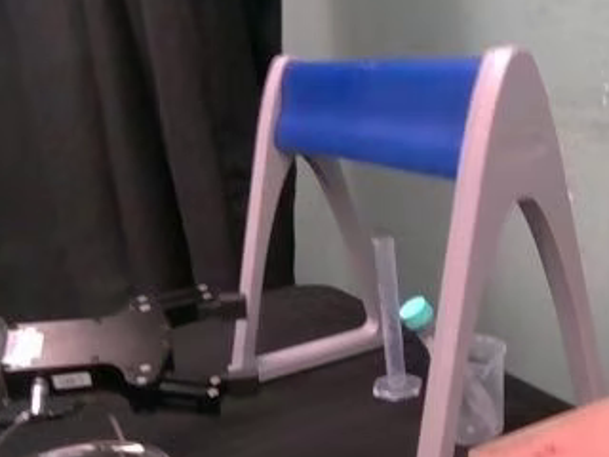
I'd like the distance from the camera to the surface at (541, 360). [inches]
38 inches
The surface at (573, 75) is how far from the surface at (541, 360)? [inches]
15 inches
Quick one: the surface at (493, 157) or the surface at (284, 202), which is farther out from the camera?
The surface at (284, 202)
